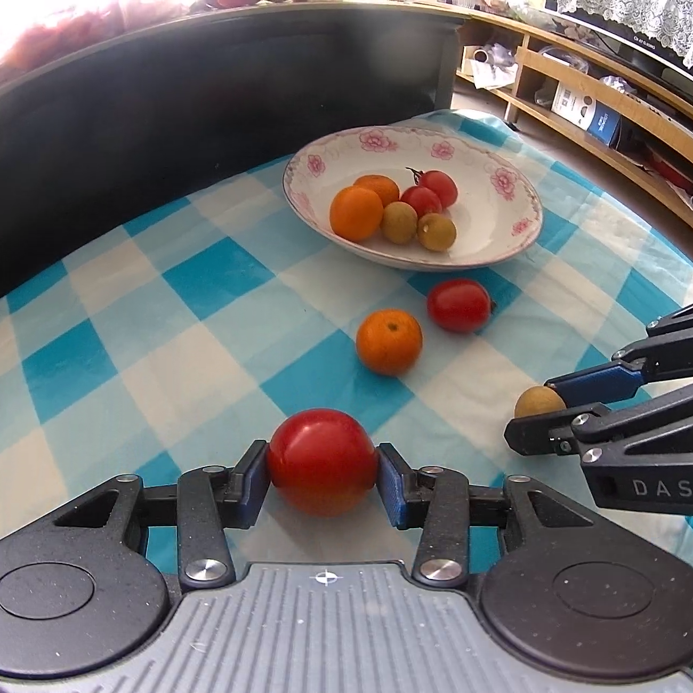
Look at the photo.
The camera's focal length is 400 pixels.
If I want to set a napkin beside the green-brown fruit seen at (399, 222) on the side facing the small tan fruit seen at (538, 400), which side of the green-brown fruit seen at (399, 222) is that in the image, left or right?
A: left
B: right
Answer:
B
If this image were projected onto a thin screen and watched from in front of the screen, would the green-brown fruit seen at (399, 222) appear to the right or left of the small tan fruit seen at (538, 400)?
A: left
B: right
Answer:
A
